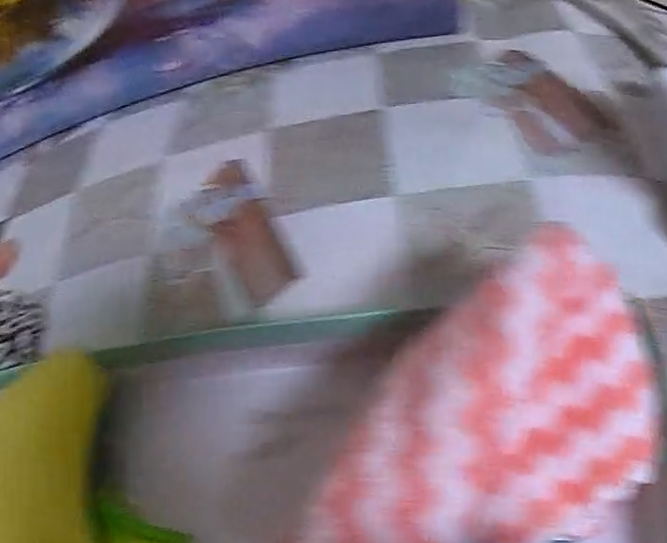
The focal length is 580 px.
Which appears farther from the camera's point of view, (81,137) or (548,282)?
(81,137)

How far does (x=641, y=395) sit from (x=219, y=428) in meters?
0.154

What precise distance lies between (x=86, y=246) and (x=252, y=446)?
163mm

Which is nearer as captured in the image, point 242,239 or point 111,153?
point 242,239

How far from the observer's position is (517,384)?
0.437ft

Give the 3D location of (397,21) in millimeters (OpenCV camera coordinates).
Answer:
(33, -161, 340)

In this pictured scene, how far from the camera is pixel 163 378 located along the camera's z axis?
0.233 meters

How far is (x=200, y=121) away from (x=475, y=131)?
0.161 meters

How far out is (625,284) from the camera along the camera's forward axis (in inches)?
8.68

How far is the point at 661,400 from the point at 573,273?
0.197 feet

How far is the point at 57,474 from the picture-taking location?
176mm

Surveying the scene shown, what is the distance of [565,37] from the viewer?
32.4 centimetres

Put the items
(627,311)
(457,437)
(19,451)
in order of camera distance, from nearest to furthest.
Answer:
(457,437) → (627,311) → (19,451)

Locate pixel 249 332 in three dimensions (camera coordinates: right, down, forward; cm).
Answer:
(-3.1, 2.1, 20.8)

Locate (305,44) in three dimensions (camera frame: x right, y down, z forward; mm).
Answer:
(-22, -148, 352)

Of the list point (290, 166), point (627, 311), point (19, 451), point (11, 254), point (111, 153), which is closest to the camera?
point (627, 311)

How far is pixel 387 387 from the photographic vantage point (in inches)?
5.94

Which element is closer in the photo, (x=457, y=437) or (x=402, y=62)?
(x=457, y=437)

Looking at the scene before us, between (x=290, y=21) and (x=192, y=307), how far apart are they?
0.197m

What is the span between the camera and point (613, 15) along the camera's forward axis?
12.91 inches

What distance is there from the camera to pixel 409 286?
0.237 m

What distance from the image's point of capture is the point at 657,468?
0.159 m

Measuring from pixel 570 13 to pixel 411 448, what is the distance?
331 millimetres
